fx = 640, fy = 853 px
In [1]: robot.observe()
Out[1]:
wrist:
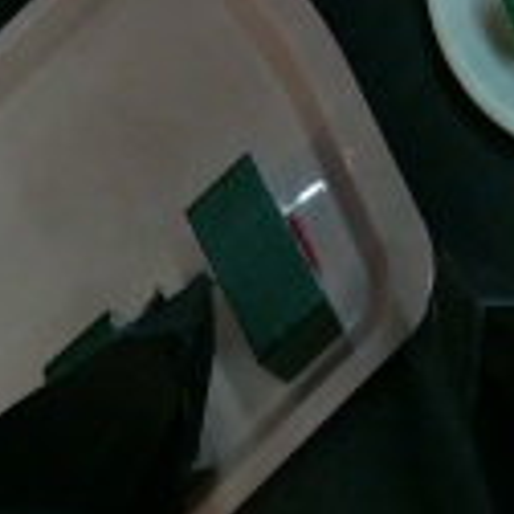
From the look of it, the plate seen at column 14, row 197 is 23 cm from the camera.
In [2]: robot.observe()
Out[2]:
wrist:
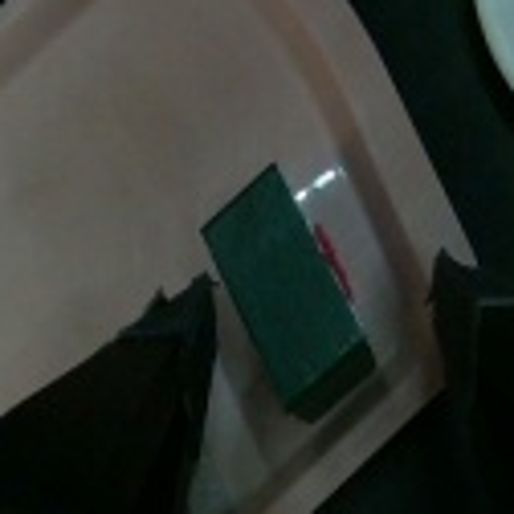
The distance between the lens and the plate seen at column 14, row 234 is 20 cm.
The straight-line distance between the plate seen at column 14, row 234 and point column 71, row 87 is 4 cm.
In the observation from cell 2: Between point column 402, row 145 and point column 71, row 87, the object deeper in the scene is point column 71, row 87.
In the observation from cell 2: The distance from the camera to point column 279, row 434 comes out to 17 cm.
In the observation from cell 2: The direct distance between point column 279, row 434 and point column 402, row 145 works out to 7 cm.
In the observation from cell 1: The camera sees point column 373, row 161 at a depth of 19 cm.
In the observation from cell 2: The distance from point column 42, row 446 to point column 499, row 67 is 13 cm.
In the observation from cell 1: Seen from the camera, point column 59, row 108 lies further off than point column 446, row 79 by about 4 cm.
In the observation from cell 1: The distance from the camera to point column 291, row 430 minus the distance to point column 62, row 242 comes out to -4 cm.
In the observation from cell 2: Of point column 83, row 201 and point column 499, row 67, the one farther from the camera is point column 83, row 201.
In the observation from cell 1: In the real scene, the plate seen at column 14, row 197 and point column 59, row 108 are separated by 3 cm, point to point.
